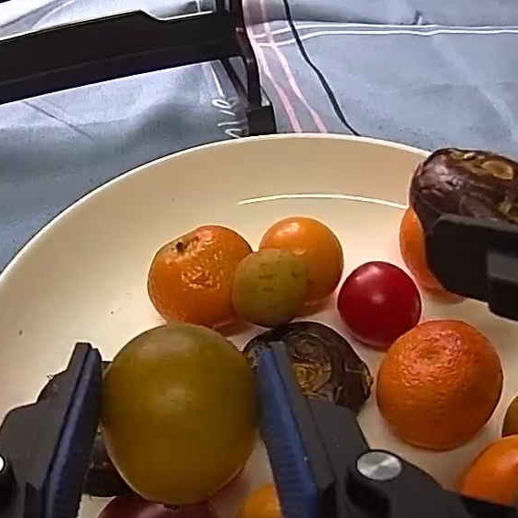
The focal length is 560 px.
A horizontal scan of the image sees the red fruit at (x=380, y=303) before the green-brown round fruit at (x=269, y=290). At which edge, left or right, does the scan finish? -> left
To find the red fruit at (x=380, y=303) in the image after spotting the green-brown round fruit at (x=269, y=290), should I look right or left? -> right
